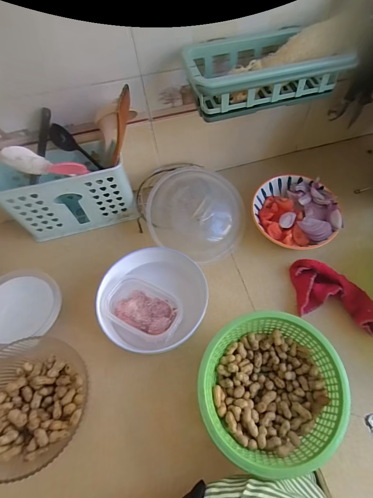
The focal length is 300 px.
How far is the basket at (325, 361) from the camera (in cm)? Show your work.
Edges: (273, 311), (274, 480)
Actual span: about 24.8 cm
Span in pixels = sqrt((274 - 273)^2 + (480 - 311)^2) = 169 px
Depth = focal length * actual span / span in pixels = 300 * 24.8 / 169 = 44.0 cm
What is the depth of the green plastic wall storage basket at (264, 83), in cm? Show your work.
Edges: (193, 92), (356, 54)
Actual span: about 26.0 cm
Span in pixels = sqrt((356 - 193)^2 + (92 - 54)^2) = 167 px
Depth = focal length * actual span / span in pixels = 300 * 26.0 / 167 = 46.7 cm
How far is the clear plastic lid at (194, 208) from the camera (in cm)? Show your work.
Edges: (144, 214), (244, 214)
Actual span: about 18.9 cm
Span in pixels = 244 - 144 = 100 px
Depth = focal length * actual span / span in pixels = 300 * 18.9 / 100 = 56.7 cm
